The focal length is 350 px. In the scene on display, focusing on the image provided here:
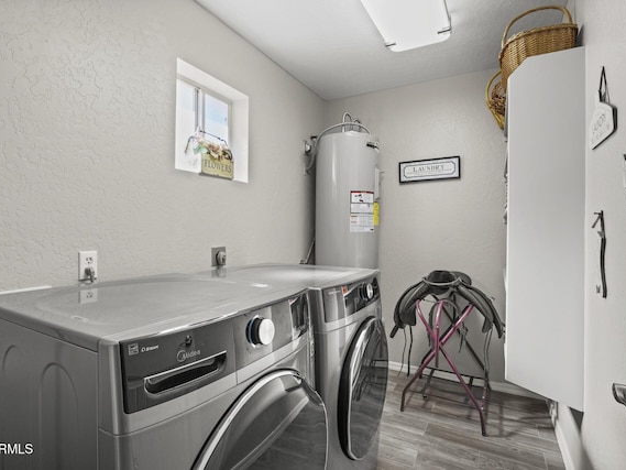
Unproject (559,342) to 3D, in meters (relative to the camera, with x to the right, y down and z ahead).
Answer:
(1.03, 0.45, 1.46)

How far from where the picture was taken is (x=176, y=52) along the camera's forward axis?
174cm

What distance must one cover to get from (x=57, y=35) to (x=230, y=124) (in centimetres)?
109

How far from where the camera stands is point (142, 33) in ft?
5.12

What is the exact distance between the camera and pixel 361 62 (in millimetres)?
2532

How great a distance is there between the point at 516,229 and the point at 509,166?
0.30 metres

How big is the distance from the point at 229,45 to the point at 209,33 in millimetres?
170

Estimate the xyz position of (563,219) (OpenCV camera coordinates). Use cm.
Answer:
(103, -6, 144)

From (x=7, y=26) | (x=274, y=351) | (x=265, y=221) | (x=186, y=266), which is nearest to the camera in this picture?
(x=274, y=351)

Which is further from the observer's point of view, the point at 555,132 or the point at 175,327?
the point at 555,132

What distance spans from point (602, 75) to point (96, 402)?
5.56 ft

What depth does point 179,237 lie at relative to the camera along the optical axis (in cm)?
177

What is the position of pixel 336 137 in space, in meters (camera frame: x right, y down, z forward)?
(0.18, -0.76, 2.69)

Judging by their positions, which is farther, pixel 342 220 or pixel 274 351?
pixel 342 220

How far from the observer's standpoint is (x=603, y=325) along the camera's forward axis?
119cm

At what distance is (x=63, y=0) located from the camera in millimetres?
1267

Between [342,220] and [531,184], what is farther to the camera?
[342,220]

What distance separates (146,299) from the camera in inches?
37.5

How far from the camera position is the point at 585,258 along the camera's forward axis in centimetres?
139

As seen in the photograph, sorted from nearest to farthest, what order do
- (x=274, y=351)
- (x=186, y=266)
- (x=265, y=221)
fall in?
(x=274, y=351) → (x=186, y=266) → (x=265, y=221)

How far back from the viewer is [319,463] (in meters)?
1.05

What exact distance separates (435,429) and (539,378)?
0.80 m

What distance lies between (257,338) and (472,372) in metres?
2.51
